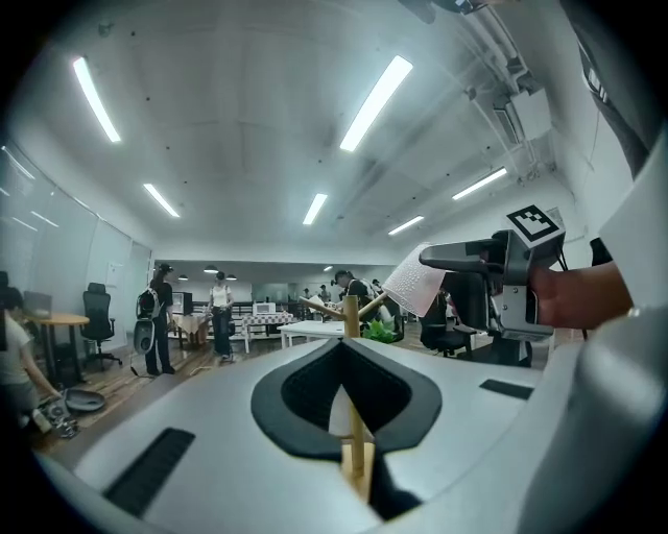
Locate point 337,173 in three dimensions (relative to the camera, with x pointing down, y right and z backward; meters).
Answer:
(-1.920, 0.032, -3.106)

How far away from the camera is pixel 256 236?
4.14 m

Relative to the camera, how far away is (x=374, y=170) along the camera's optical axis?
279.4cm

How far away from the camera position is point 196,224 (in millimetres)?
3454

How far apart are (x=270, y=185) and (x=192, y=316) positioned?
3.30 meters

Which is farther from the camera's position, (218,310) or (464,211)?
(464,211)

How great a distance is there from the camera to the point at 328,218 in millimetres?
4684

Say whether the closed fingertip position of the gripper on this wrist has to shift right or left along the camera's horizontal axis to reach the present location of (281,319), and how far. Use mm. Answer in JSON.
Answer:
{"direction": "left", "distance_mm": 1122}

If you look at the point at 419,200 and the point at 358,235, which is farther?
the point at 358,235

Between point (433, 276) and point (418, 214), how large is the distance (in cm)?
493.7

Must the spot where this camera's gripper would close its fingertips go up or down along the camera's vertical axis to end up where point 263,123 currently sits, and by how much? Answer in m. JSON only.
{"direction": "up", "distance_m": 2.281}

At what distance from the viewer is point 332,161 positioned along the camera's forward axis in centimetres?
279.1

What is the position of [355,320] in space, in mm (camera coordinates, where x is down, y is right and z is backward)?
(79, 26, -207)

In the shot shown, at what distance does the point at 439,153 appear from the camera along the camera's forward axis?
2.30m

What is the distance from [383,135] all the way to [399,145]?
0.33 meters

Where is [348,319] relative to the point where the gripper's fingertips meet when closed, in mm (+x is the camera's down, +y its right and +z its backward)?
(24, 8, -97)

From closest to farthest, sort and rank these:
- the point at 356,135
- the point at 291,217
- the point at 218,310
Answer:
the point at 356,135
the point at 218,310
the point at 291,217

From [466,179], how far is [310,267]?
216.70 inches

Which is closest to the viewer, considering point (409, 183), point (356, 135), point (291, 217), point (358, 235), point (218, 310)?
point (356, 135)

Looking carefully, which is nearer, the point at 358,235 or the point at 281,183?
the point at 281,183

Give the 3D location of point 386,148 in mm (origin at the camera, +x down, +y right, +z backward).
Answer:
(-2098, 922, -2435)

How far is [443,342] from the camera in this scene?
1496mm

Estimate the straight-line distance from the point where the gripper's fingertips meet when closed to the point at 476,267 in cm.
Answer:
17.0

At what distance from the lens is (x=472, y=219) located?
11.229 ft

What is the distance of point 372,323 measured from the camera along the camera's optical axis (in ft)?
2.38

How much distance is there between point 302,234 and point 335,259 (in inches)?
51.52

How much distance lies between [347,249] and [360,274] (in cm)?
105.5
